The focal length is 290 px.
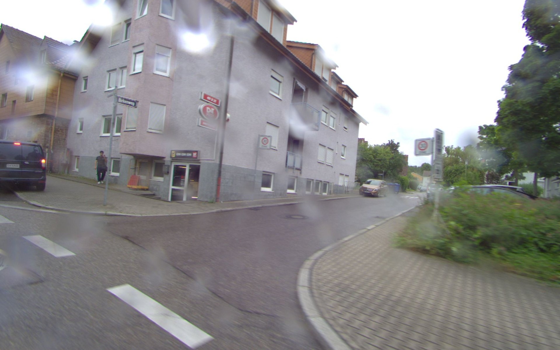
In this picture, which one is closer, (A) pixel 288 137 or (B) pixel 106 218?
(B) pixel 106 218

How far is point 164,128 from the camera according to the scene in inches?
564

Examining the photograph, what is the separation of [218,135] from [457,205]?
9227 millimetres

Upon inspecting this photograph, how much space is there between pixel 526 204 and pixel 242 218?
8839 millimetres

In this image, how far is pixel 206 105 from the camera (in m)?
11.9

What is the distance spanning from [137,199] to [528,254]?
12.5 meters

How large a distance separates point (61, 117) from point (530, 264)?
2554 cm

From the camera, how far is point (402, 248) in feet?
22.3

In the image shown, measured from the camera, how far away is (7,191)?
11.0 m

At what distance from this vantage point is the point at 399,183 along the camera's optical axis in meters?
47.5

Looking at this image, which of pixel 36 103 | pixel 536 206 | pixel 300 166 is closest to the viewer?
pixel 536 206

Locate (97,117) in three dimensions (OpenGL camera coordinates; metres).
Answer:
(-11.85, 4.08, -18.53)

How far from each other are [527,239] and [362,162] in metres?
34.5

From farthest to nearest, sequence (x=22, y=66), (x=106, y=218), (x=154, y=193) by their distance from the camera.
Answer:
(x=22, y=66)
(x=154, y=193)
(x=106, y=218)

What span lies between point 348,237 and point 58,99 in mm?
22032

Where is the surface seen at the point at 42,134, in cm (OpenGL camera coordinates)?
(-1646, 321, -1982)

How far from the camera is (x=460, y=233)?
6446 mm

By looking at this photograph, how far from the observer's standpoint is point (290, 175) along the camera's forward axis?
58.5 ft

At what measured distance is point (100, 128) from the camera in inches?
716

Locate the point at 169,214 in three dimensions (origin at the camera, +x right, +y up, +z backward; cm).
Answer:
(-362, -99, -929)

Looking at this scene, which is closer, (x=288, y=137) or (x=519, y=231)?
(x=519, y=231)

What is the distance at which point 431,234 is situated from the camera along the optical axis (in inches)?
263

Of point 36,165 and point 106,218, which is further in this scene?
point 36,165
